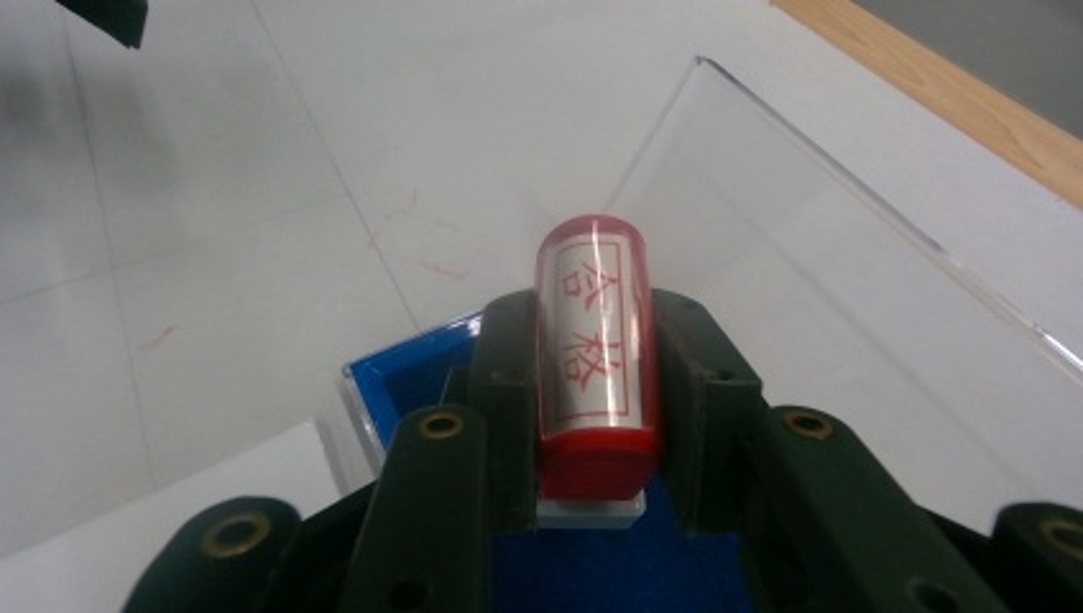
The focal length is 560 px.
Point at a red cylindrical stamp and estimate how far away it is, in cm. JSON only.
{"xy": [593, 356], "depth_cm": 8.9}
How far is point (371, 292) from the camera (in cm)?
21.1
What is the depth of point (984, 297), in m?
0.229
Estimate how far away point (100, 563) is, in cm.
15.0
